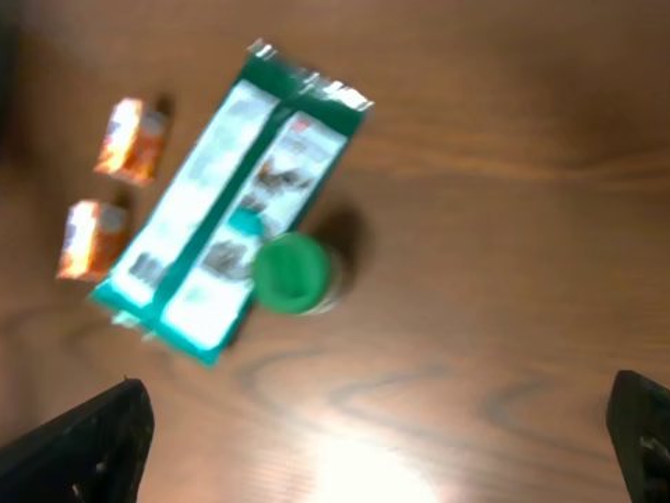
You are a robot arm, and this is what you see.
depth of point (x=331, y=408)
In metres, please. about 0.432 metres
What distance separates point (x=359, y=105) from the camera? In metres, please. about 0.463 metres
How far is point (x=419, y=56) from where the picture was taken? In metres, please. about 0.453 metres
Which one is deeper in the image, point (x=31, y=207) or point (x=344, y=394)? point (x=31, y=207)
